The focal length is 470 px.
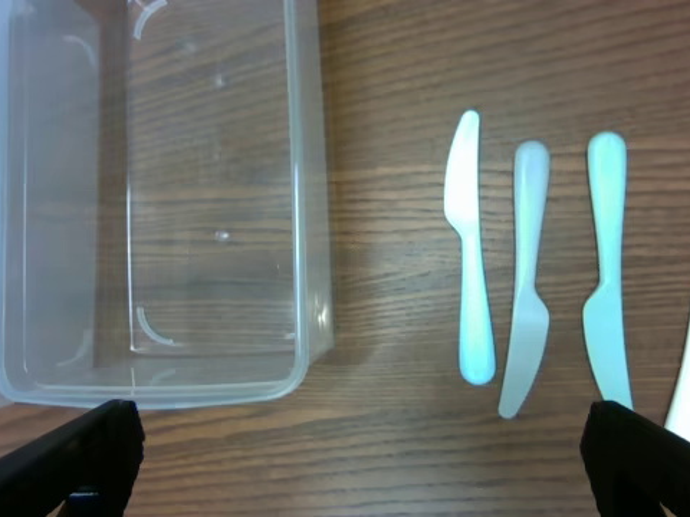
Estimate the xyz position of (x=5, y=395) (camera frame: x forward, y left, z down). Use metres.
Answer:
(0.259, 0.187, 0.076)

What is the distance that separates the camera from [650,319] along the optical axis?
273 mm

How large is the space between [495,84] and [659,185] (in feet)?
0.39

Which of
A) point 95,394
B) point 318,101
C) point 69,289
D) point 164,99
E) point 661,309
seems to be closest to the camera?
point 95,394

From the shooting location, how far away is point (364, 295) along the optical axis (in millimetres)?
318

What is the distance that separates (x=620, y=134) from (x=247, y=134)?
0.25m

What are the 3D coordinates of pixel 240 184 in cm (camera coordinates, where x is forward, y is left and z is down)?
(34.7, 7.7, -5.5)

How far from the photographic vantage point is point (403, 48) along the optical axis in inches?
12.75

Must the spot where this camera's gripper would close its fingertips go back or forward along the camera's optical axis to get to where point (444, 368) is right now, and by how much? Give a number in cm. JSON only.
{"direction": "forward", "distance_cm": 20.6}

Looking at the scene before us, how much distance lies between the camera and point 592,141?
0.29m

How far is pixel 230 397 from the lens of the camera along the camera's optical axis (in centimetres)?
22.9

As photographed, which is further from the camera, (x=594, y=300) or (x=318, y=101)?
(x=318, y=101)

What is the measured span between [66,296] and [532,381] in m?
0.32

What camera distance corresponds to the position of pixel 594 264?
28.4cm

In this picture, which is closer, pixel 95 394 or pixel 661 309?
pixel 95 394

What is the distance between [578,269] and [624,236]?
34 mm

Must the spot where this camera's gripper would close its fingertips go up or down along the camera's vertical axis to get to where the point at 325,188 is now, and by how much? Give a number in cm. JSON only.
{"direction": "up", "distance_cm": 8.3}

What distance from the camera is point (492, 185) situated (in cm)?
30.2

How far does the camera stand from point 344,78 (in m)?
0.33

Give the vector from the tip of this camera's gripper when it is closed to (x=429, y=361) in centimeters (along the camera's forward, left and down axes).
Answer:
(20.9, -5.3, 3.3)

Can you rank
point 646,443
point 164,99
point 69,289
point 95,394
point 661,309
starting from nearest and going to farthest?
point 646,443 < point 95,394 < point 661,309 < point 69,289 < point 164,99

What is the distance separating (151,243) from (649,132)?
0.35 meters

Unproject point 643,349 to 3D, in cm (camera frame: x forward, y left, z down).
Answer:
(27.3, -17.9, 5.5)

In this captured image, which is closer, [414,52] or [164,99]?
[414,52]

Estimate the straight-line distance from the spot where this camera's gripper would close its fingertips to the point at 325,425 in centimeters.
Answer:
23.7

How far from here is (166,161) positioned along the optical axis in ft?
1.19

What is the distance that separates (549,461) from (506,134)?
0.683ft
